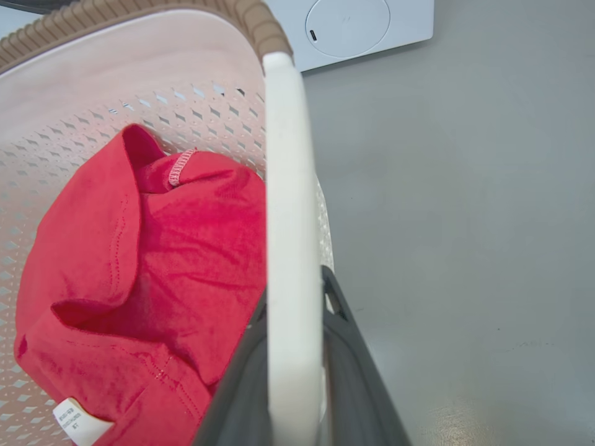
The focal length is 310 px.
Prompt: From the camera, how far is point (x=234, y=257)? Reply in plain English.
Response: The depth is 181 mm.

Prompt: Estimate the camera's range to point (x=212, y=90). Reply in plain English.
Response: It's roughly 154 mm from the lens.

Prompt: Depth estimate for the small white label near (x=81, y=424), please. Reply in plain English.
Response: 155 mm.

